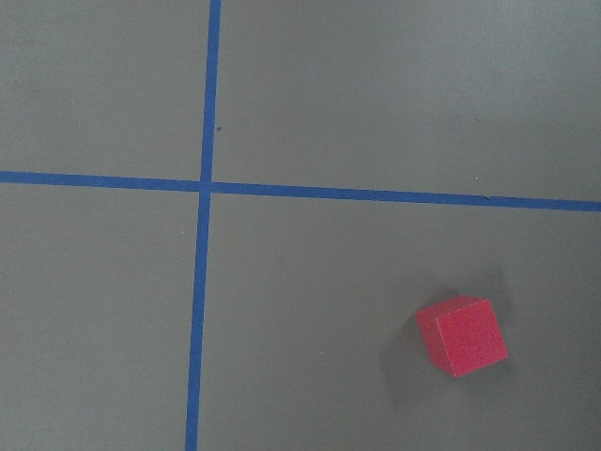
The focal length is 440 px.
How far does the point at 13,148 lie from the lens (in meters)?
0.38

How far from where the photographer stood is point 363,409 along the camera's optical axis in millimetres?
390

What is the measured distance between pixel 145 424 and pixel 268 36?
36.4 cm

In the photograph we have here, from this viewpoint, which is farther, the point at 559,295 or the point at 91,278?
the point at 559,295

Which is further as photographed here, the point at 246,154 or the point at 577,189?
the point at 577,189

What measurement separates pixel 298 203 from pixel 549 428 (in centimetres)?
31.5

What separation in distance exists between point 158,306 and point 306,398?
15.4 cm

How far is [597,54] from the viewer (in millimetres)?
442

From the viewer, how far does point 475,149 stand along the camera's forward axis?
42.1 cm

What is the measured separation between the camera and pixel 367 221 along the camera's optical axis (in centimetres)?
40.5

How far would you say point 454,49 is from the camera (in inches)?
16.81

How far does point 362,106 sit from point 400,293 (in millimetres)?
179

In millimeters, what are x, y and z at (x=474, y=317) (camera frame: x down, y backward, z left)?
(73, -354, -141)

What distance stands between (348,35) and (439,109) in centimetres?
11.3

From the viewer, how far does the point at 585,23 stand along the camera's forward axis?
0.44m

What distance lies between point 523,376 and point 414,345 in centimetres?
10.9

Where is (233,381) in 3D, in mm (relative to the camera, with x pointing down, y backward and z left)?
(135, -381, 59)

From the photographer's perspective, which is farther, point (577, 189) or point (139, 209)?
point (577, 189)

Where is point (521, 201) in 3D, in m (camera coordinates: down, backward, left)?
(-0.025, -0.419, -0.213)

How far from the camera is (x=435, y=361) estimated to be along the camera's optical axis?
1.260 feet

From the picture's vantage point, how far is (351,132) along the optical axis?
0.41 metres
